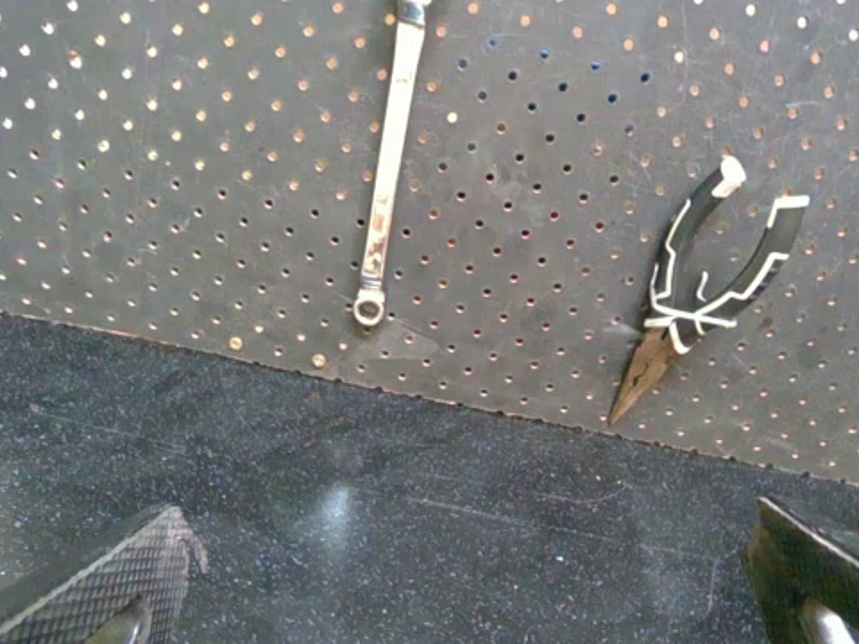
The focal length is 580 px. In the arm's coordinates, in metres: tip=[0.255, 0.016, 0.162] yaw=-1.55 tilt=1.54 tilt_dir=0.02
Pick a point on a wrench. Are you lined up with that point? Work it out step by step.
Wrench: pixel (376, 262)
Where the gripper would land if lowered vertically: below the picture
Offset right in the picture: about -0.047 m
Offset up in the picture: about 0.235 m
Picture right, in the arm's axes = (cos(yaw), sin(yaw)) = (cos(-1.55), sin(-1.55)) = (0.021, -1.000)
Picture up, in the arm's axes = (-sin(yaw), cos(yaw)) = (1.000, 0.021)
Move = offset right * picture right + offset up * picture up = -0.047 * (0.021, -1.000) + 0.235 * (1.000, 0.021) = (0.234, 0.052) m
Target = tip + move = (0.255, 0.016) + (0.234, 0.052) = (0.489, 0.068) m
Distance to move = sqrt(0.234^2 + 0.052^2) = 0.240 m
Lined up (within 0.02 m)? 0.240 >= 0.02, so no
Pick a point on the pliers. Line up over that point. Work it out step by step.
Pliers: pixel (686, 312)
Where the gripper would land if lowered vertically: below the picture
Offset right in the picture: about 0.124 m
Offset up in the picture: about 0.217 m
Picture right, in the arm's axes = (cos(yaw), sin(yaw)) = (cos(-1.55), sin(-1.55)) = (0.021, -1.000)
Picture up, in the arm's axes = (-sin(yaw), cos(yaw)) = (1.000, 0.021)
Move = offset right * picture right + offset up * picture up = 0.124 * (0.021, -1.000) + 0.217 * (1.000, 0.021) = (0.220, -0.119) m
Target = tip + move = (0.255, 0.016) + (0.220, -0.119) = (0.475, -0.103) m
Distance to move = sqrt(0.220^2 + (-0.119)^2) = 0.250 m
Lined up already (within 0.02 m)? 0.250 >= 0.02, so no
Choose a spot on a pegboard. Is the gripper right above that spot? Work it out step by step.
Pegboard: pixel (136, 149)
Where the gripper would land if lowered vertically: below the picture
Offset right in the picture: about -0.188 m
Offset up in the picture: about 0.243 m
Picture right, in the arm's axes = (cos(yaw), sin(yaw)) = (cos(-1.55), sin(-1.55)) = (0.021, -1.000)
Picture up, in the arm's axes = (-sin(yaw), cos(yaw)) = (1.000, 0.021)
Move = offset right * picture right + offset up * picture up = -0.188 * (0.021, -1.000) + 0.243 * (1.000, 0.021) = (0.239, 0.193) m
Target = tip + move = (0.255, 0.016) + (0.239, 0.193) = (0.494, 0.209) m
Distance to move = sqrt(0.239^2 + 0.193^2) = 0.307 m
Lined up (within 0.02 m)? 0.307 >= 0.02, so no
